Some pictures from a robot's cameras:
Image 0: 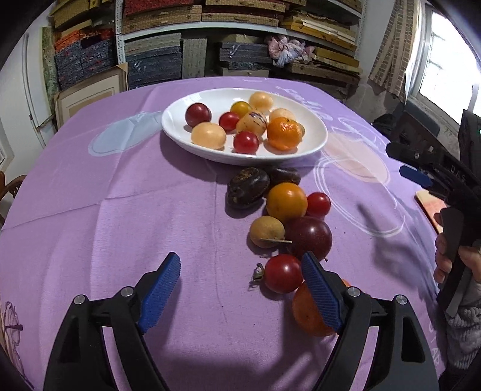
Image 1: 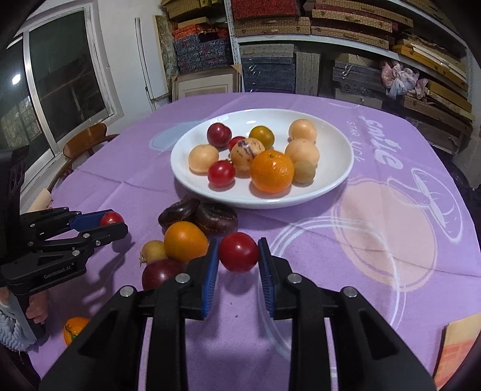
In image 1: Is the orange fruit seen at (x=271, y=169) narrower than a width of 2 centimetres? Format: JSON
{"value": false}

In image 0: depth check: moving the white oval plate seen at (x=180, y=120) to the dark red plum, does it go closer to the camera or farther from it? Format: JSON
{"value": "closer"}

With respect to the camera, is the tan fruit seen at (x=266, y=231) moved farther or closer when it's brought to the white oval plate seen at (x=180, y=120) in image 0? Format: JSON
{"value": "farther"}

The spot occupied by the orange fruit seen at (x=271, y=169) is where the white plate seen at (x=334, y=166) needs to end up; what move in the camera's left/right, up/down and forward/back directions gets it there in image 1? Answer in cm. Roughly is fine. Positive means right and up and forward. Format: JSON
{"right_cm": -9, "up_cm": -1, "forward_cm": -3}

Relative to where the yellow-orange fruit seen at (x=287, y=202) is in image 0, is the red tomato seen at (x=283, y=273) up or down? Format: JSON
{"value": "down"}

